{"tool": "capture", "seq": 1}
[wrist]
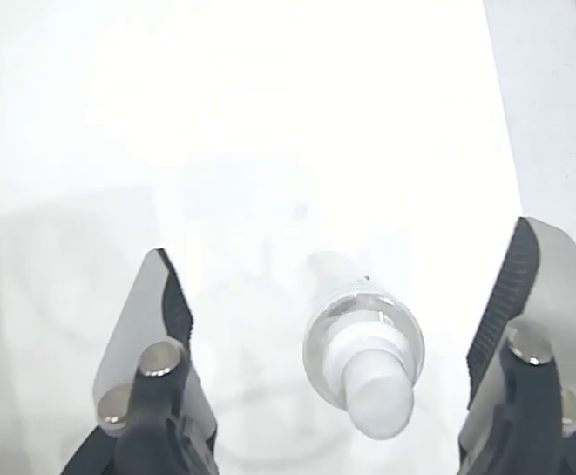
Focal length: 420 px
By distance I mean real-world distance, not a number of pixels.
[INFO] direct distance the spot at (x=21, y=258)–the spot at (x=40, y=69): 10.2 cm
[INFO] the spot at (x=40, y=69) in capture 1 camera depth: 24.1 cm
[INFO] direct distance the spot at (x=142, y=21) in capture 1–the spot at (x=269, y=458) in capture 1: 24.3 cm
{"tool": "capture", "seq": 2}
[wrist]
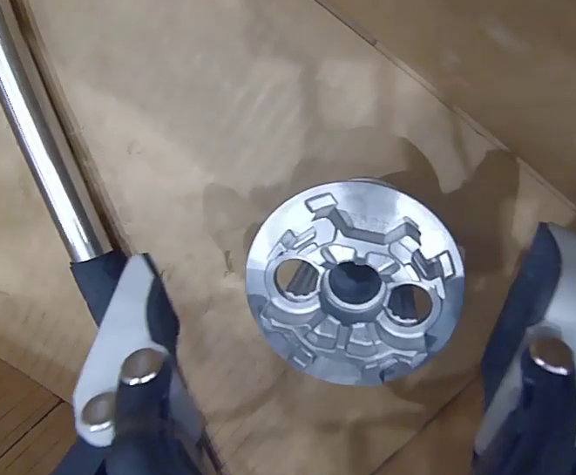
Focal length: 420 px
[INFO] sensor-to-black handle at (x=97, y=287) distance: 18.2 cm
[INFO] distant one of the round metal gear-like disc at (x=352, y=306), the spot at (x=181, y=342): the spot at (x=181, y=342)
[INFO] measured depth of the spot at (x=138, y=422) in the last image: 7.8 cm
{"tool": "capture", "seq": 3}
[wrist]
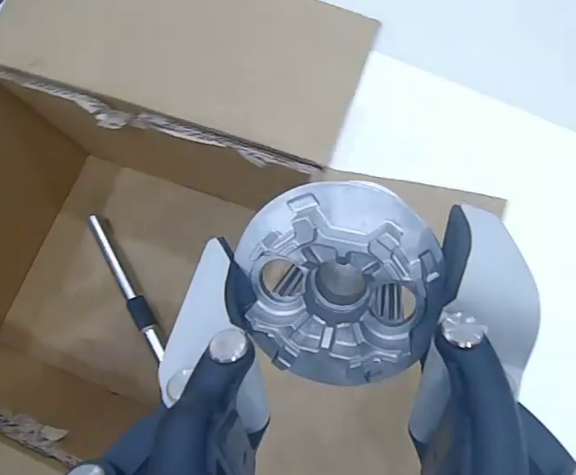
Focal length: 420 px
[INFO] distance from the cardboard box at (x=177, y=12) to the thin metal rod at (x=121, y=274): 25.2 cm
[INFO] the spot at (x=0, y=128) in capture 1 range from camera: 24.3 cm
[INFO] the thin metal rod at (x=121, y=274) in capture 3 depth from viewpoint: 44.4 cm
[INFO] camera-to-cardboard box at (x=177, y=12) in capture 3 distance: 32.4 cm
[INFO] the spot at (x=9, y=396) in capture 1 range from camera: 24.4 cm
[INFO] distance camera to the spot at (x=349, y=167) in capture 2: 16.1 cm
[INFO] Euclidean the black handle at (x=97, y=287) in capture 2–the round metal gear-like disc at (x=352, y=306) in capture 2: 11.7 cm
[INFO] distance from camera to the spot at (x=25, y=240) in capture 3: 47.1 cm
